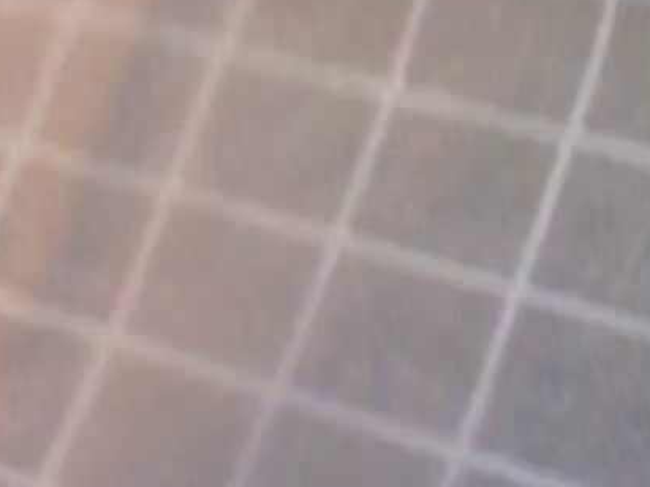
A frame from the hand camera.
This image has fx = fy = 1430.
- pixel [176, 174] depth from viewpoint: 37.4 centimeters
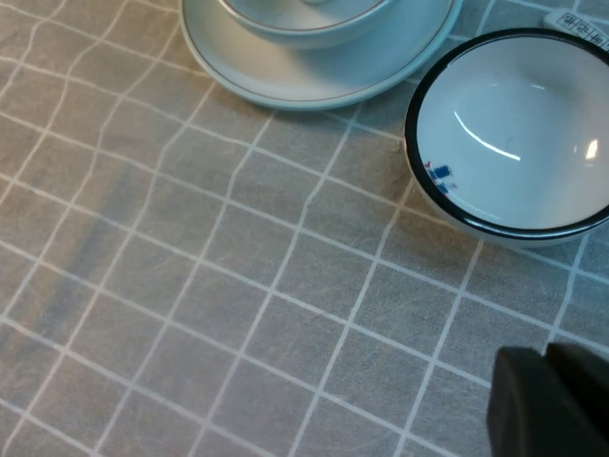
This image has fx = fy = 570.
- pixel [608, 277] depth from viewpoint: 29.3 centimeters
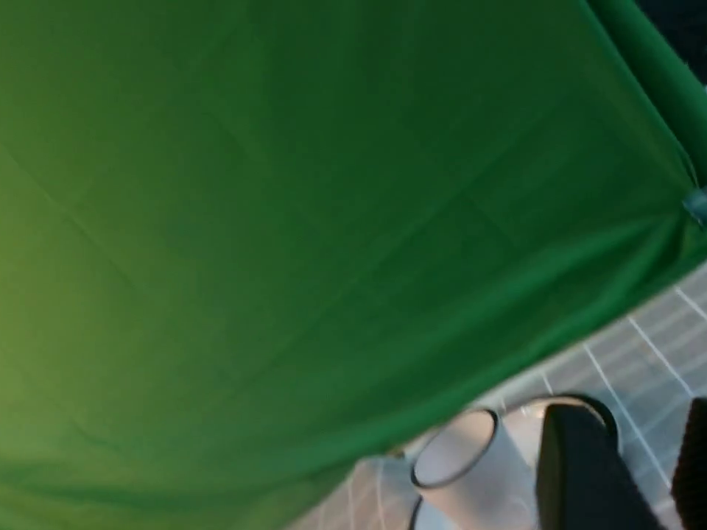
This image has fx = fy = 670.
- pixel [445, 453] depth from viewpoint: 49.8 centimeters
